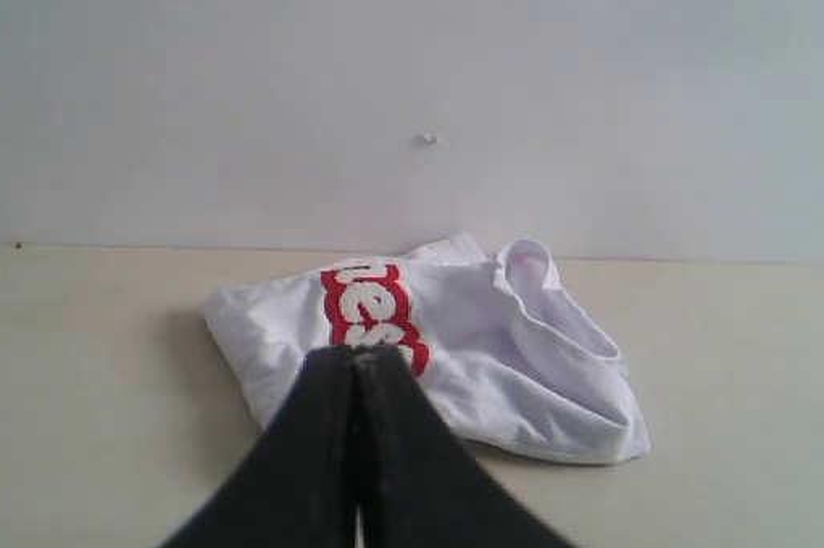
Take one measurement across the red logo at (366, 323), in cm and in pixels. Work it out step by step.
Physical size ≈ 6.4 cm
Edges: (332, 330), (410, 316)
Apparent size = √((410 - 332)² + (330 - 316)²) = 79 px
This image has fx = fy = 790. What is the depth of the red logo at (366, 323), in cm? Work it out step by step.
Depth = focal length · physical size / apparent size = 790 · 6.4 / 79 = 64.0 cm
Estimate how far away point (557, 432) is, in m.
0.543
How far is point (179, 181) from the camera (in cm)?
74.3
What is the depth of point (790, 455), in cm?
57.2
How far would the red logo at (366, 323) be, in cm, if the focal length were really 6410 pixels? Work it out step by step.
Depth = focal length · physical size / apparent size = 6410 · 6.4 / 79 = 519.3 cm
